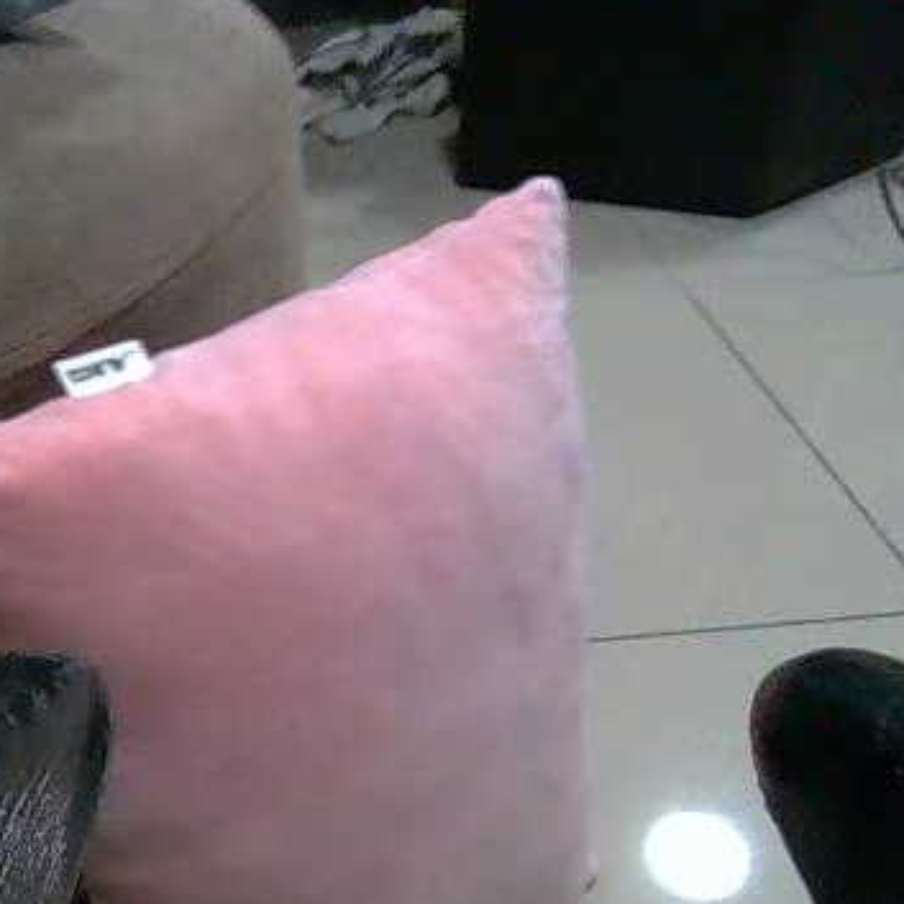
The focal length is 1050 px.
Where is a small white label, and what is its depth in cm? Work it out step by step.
Location: (116, 364)
Endpoints: (60, 383), (149, 357)
Apparent size = sqrt((149 - 60)^2 + (383 - 357)^2) = 93 px
Physical size: about 2.8 cm
Distance from the camera = focal length * physical size / apparent size = 1050 * 2.8 / 93 = 31.6 cm
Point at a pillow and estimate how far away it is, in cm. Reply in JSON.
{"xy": [306, 541], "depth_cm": 34.3}
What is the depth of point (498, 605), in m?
0.41
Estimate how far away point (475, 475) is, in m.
0.38
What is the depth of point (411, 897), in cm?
43.8
